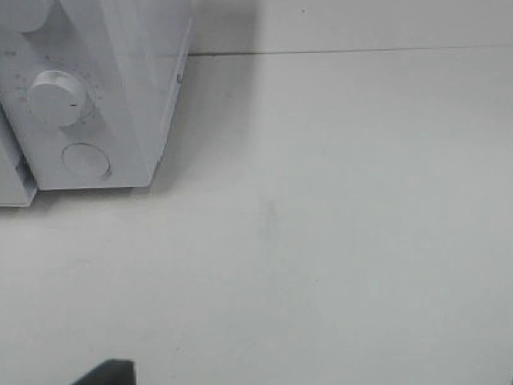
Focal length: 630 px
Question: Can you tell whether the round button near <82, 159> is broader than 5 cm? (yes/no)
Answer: no

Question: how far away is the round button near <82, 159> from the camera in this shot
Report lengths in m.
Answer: 0.500 m

